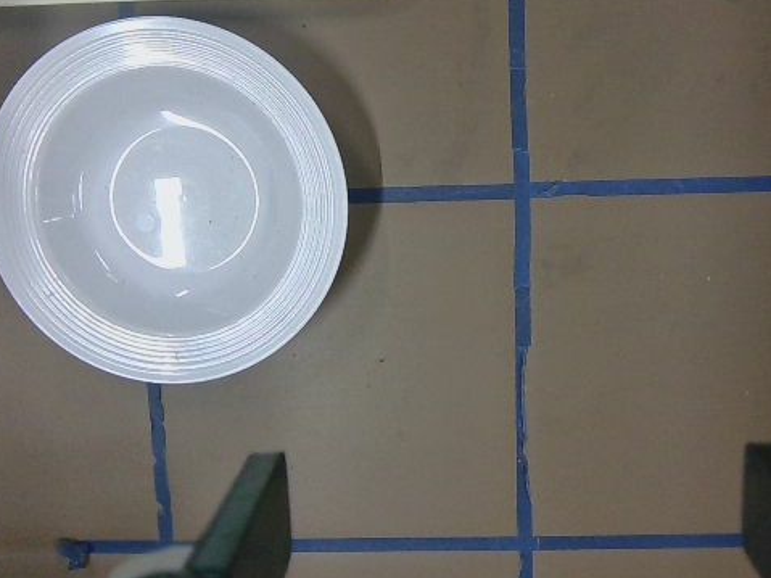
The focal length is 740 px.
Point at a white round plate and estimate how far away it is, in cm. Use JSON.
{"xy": [164, 195], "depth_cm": 47.4}
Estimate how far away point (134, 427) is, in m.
0.50
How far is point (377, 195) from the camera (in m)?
0.48
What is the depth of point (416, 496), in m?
0.50
